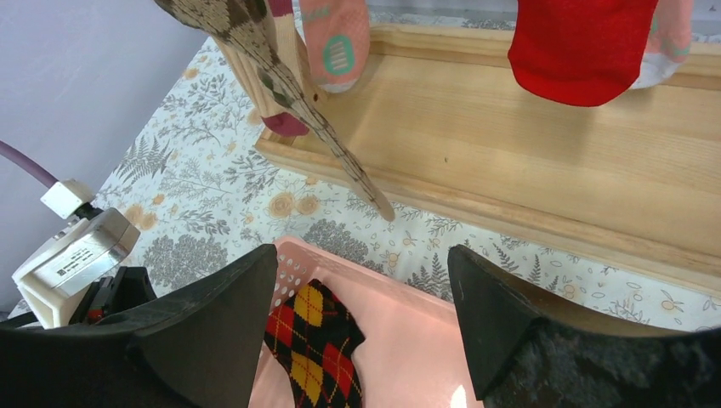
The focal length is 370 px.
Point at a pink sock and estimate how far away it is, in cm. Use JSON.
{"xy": [337, 23], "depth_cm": 43.8}
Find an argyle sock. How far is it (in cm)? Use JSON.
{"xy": [314, 335], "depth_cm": 38.4}
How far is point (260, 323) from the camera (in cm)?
12.7
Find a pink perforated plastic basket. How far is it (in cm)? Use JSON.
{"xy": [409, 357], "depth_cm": 37.4}
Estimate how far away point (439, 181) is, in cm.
44.2
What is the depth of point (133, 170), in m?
0.643
